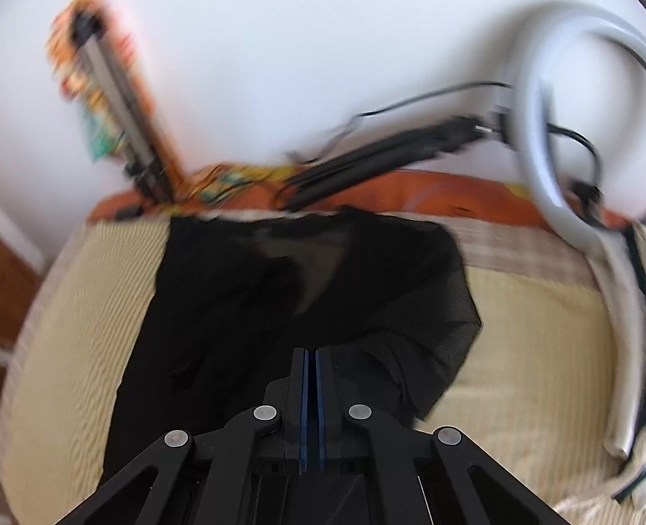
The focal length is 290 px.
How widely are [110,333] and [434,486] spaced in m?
0.310

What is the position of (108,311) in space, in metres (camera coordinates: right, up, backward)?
(-0.239, -0.051, -0.251)

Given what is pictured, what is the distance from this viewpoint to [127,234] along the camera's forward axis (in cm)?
32.9

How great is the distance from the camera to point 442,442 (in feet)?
0.194

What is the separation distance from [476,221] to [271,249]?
19.5 cm

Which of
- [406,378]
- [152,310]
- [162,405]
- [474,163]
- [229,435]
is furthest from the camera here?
[474,163]

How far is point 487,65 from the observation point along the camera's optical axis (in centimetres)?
19.2

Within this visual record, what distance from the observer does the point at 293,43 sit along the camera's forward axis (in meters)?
0.217

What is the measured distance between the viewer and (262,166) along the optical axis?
34.8 centimetres

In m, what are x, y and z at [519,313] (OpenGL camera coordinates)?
(0.155, -0.037, -0.185)

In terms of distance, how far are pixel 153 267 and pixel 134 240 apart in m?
0.080

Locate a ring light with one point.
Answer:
(596, 110)

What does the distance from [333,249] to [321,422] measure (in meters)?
0.176

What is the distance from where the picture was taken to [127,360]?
0.210 m

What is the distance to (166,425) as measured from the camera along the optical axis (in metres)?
0.160

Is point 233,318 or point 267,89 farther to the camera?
point 267,89

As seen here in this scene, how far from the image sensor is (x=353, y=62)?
22.8 cm

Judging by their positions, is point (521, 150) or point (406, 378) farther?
point (521, 150)
